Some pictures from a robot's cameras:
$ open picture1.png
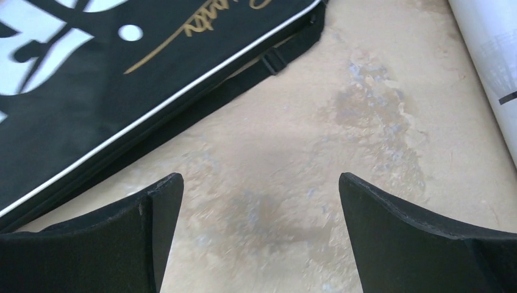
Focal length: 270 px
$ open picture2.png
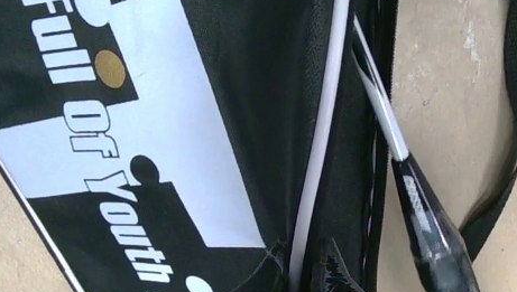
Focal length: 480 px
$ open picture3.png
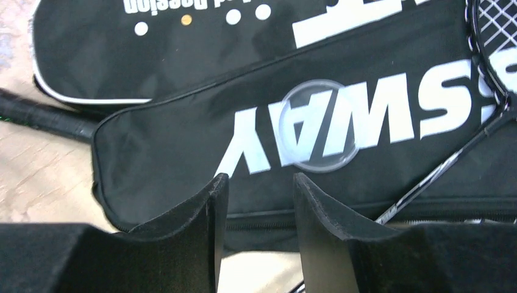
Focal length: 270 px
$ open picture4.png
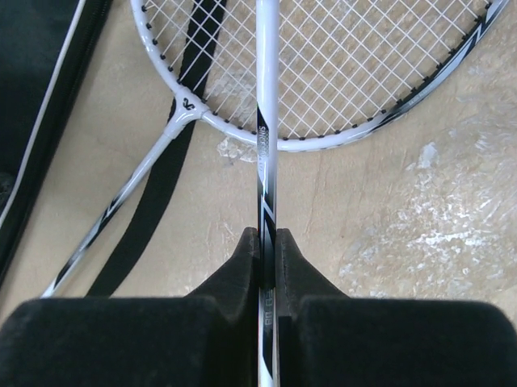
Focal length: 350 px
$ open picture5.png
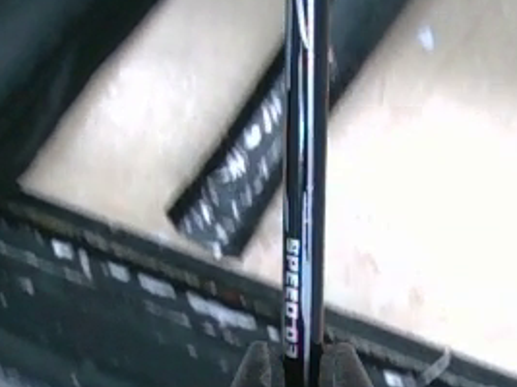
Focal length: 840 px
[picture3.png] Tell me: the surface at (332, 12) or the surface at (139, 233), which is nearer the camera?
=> the surface at (139, 233)
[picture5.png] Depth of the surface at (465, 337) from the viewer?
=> 289 millimeters
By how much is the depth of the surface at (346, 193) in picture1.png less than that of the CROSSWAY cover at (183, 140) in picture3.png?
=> 65 millimeters
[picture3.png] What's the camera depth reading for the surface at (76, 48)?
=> 216 millimeters
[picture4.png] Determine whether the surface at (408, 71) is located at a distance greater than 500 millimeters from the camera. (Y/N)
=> N
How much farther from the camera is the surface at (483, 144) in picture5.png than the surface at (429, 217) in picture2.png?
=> 78 millimeters
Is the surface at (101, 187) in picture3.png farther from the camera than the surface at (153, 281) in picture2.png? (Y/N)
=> N
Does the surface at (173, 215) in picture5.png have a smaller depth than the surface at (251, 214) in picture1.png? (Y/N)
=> N
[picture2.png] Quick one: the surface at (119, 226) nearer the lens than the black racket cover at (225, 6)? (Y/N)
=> N
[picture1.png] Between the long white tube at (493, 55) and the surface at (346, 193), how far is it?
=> 255 millimeters
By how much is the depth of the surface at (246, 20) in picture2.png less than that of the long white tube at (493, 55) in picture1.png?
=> 66 millimeters
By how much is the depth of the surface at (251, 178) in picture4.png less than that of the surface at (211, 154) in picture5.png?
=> 37 millimeters
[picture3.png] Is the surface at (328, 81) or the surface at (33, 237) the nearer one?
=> the surface at (33, 237)
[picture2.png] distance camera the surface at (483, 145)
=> 242 millimeters
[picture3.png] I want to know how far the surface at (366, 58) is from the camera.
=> 197 millimeters
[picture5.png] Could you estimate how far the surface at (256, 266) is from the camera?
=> 294 millimeters
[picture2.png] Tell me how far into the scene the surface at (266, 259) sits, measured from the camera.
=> 124 millimeters
